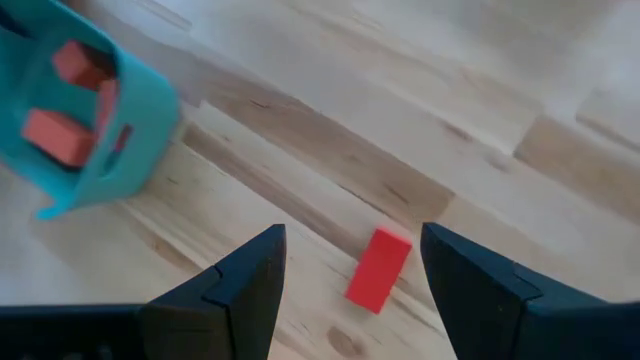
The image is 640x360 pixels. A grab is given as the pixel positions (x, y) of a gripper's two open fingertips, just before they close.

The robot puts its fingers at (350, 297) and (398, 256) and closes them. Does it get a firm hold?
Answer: No

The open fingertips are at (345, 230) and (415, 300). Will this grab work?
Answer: Yes

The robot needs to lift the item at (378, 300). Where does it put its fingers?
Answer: [[349, 252], [408, 283]]

